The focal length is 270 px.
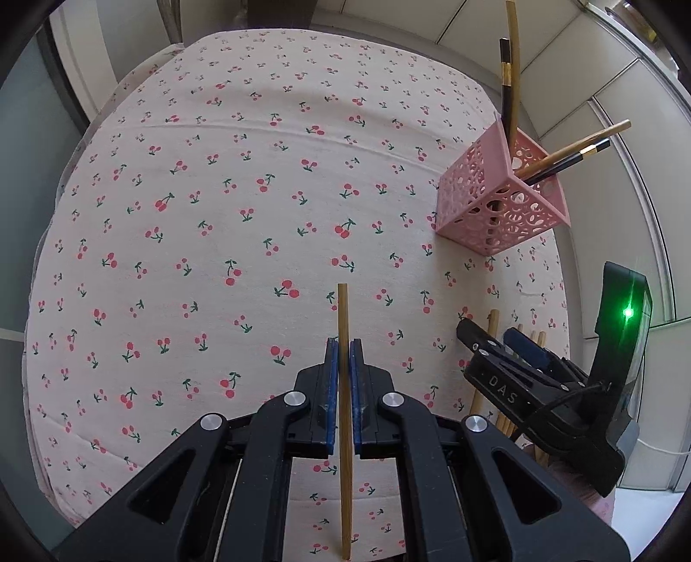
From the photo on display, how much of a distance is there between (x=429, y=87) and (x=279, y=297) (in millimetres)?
338

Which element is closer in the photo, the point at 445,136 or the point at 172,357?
the point at 172,357

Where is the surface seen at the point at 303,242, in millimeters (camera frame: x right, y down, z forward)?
(-31, -30, 194)

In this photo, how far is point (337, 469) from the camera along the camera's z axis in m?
0.161

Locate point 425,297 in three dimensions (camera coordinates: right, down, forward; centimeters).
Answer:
(6.5, 1.2, 21.0)

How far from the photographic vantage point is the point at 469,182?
189 millimetres

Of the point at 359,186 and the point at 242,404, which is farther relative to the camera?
the point at 359,186

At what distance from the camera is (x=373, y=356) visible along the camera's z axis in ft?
0.615

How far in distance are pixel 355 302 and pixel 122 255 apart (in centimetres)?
18.9

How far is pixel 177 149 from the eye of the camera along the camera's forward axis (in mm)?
183

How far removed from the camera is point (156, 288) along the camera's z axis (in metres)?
0.157

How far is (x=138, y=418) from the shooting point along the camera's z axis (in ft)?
0.428

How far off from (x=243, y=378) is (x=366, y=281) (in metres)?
0.113

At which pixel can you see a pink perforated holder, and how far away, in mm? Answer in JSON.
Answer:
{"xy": [501, 208], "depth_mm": 167}

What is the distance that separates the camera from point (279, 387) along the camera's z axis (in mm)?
166

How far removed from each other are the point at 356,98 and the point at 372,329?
9.24 inches

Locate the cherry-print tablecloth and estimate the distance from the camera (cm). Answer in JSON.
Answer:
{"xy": [216, 216], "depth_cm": 18.1}

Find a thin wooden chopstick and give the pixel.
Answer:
(343,415)

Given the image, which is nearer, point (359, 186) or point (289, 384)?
point (289, 384)

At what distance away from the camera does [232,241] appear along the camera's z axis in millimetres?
180
